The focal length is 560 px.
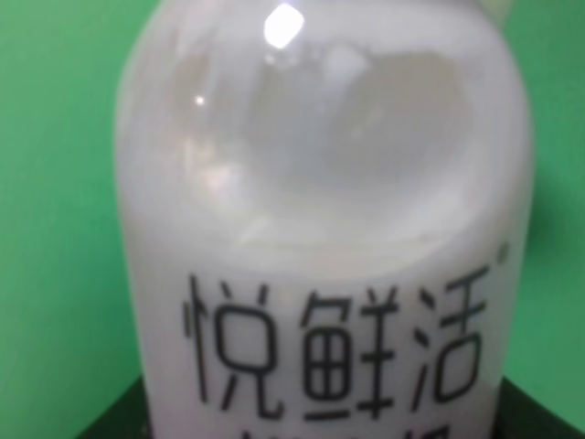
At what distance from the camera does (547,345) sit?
308mm

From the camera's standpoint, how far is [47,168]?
352mm

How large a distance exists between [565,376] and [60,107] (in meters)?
0.344

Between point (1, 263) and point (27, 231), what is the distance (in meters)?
0.023

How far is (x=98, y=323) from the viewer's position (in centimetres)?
31.7

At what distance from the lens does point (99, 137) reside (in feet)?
1.180

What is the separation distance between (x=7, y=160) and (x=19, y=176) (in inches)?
0.58

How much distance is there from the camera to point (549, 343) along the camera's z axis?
1.012 ft

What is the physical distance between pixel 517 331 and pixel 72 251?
0.851 ft

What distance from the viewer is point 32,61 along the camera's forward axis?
1.256 feet

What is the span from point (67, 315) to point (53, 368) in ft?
0.095

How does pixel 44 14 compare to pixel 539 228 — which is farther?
pixel 44 14

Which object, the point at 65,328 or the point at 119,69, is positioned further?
the point at 119,69

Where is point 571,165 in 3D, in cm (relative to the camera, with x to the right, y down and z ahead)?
(17.3, -3.5, 35.1)

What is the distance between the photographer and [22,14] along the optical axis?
0.399 meters

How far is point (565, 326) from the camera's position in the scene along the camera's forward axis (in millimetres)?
312

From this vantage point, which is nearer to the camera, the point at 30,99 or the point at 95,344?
the point at 95,344

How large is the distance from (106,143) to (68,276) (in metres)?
0.089

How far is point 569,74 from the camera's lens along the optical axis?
377 millimetres

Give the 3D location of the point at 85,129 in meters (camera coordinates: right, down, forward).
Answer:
(-0.134, -0.059, 0.361)

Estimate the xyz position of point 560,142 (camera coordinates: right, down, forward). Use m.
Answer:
(0.169, -0.050, 0.357)
